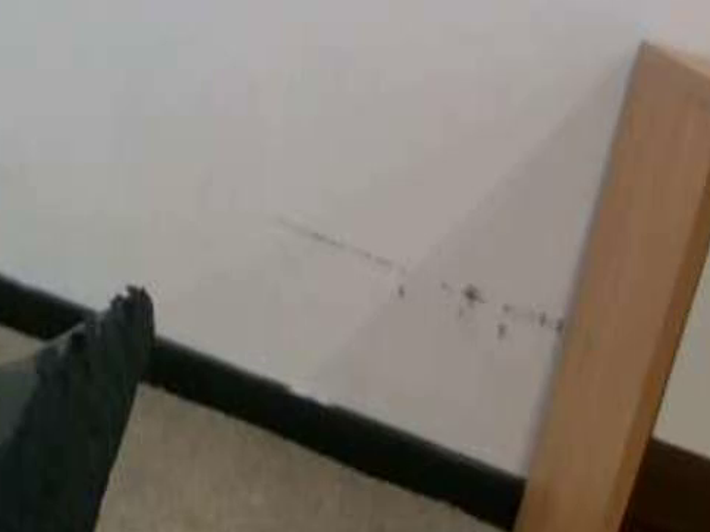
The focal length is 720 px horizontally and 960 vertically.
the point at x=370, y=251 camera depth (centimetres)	78.8
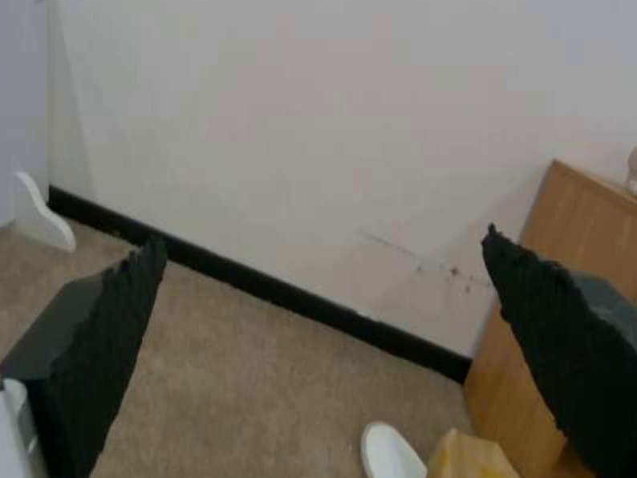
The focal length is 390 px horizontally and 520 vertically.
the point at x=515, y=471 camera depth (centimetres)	65.8
